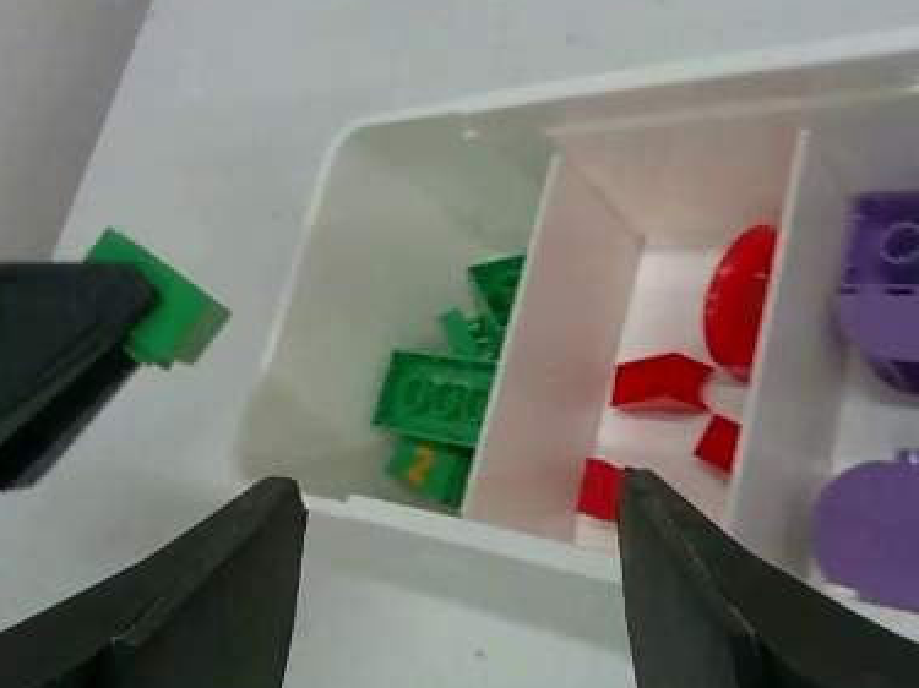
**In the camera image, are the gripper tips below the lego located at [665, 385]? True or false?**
True

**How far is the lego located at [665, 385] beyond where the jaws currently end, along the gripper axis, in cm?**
About 11.9 centimeters

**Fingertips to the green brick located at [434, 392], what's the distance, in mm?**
About 211 millimeters

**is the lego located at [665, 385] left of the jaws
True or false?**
False

